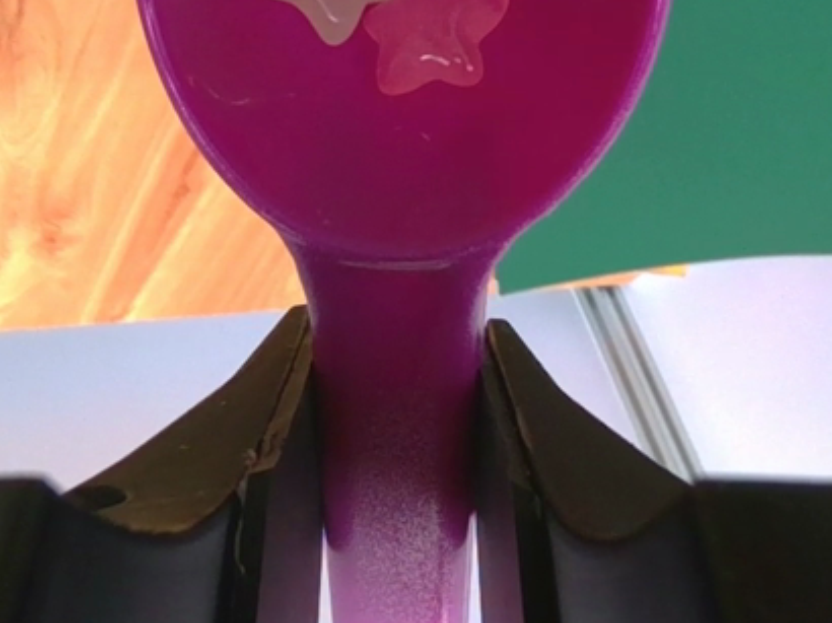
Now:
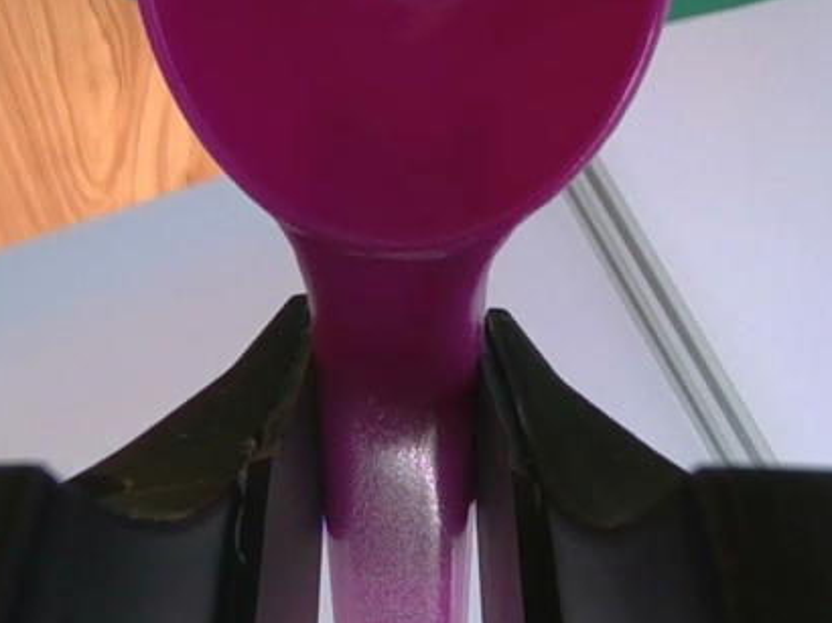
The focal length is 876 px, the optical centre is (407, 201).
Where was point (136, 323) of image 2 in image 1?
hidden
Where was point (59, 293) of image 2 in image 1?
[190, 376]
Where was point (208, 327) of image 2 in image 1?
hidden
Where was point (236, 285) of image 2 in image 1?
hidden
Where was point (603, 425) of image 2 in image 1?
on the gripper
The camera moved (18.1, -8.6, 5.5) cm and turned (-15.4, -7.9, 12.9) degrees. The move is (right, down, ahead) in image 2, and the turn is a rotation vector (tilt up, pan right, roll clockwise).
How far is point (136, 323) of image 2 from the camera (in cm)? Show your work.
Same point in image 1: hidden, so can't triangulate
Depth by eye ≈ 59.7 cm
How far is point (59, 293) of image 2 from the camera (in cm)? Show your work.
Same point in image 1: (190, 376)
Lens distortion: small
Without the rotation = (190, 376) rotated by (15.4, 7.9, -12.9) degrees = (334, 167)
Parallax in x = 334 − 59 = 275 px
Pixels from centre = 334 − 407 = -73 px
Depth = (focal length × move right − pixels from centre × move ahead) ÷ parallax = (876 × 18.1 − (-73) × 5.5) ÷ 275 = (15855.6 − (-401.5)) ÷ 275 = 16257.1 ÷ 275 = 59.1 cm
